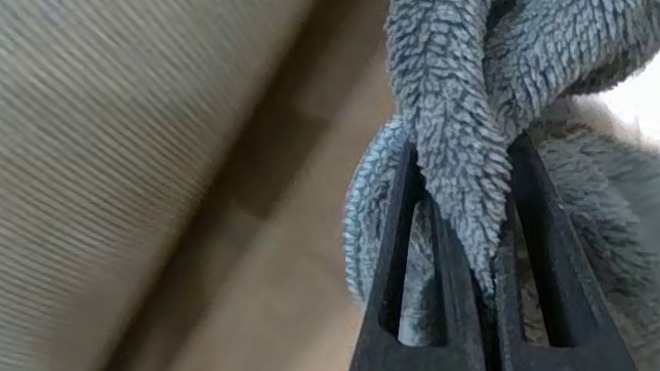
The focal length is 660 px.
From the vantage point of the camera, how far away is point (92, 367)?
0.303 meters

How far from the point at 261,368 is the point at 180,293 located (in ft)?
0.167

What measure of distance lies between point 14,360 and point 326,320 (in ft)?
0.382

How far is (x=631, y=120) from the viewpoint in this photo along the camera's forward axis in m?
0.202

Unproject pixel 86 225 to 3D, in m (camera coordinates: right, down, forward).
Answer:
(-0.085, 0.014, 0.250)

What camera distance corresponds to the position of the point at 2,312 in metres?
0.246

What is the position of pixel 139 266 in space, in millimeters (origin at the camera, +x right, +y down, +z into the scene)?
(-76, 33, 285)

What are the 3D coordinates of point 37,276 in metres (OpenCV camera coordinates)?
(-0.101, 0.032, 0.248)

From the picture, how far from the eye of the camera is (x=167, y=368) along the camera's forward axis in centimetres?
29.6

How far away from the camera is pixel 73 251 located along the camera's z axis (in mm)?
254

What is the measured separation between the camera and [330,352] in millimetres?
256

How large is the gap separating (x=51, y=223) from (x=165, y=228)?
5.1cm

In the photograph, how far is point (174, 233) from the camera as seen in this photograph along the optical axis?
290mm

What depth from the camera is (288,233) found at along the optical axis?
0.880ft

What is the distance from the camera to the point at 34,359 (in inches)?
10.70
